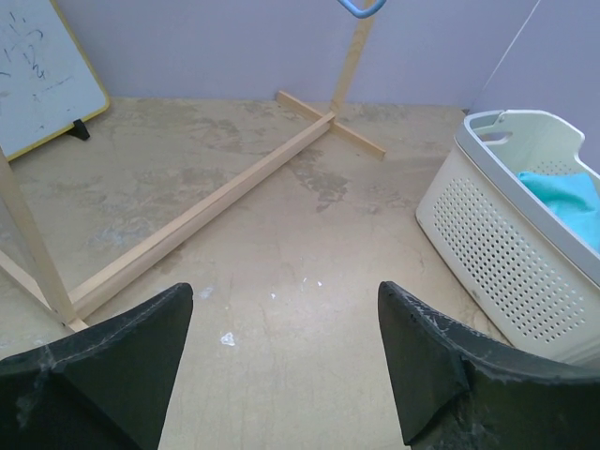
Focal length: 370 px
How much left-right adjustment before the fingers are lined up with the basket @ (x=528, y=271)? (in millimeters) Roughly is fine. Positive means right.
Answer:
+298
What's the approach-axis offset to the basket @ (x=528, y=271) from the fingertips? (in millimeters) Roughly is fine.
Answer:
190
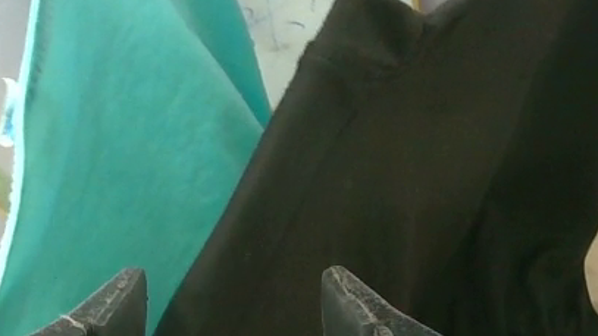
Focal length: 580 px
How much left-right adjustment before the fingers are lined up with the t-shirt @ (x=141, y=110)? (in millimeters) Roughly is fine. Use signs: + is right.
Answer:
-50
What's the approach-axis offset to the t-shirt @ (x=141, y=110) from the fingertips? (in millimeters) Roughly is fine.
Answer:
159
